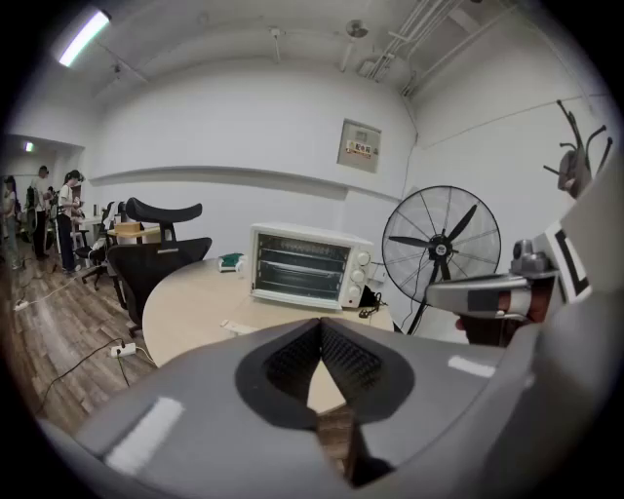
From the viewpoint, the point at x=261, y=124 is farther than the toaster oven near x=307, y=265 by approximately 65 cm.
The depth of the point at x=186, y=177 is 130 cm.
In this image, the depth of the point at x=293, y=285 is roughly 57 cm.
